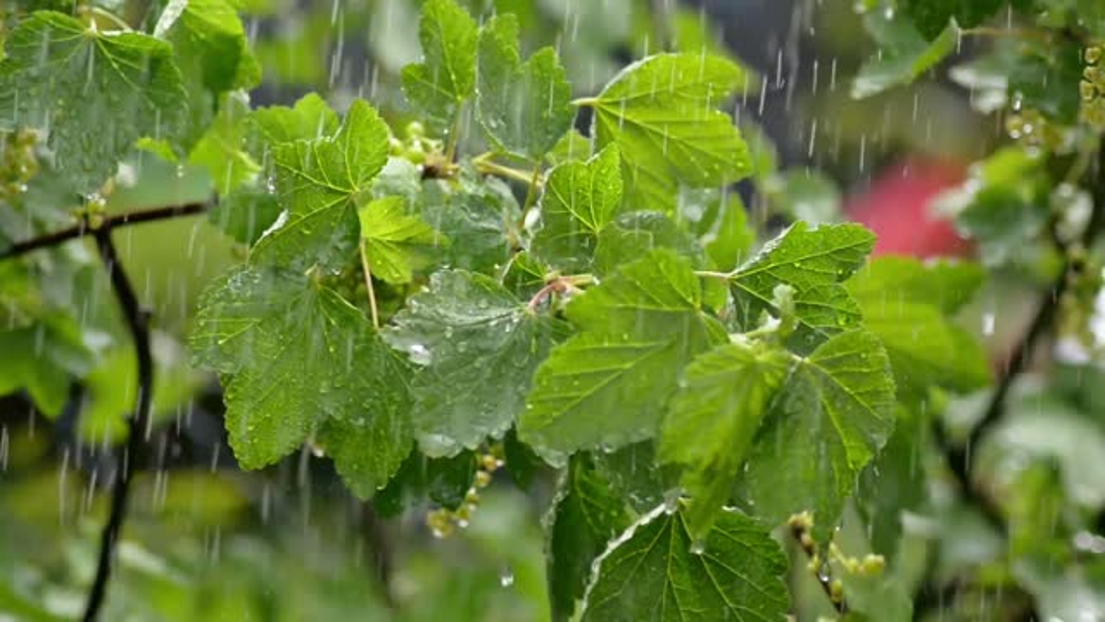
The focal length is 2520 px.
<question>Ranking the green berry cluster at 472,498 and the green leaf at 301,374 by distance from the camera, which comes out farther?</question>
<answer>The green berry cluster.</answer>
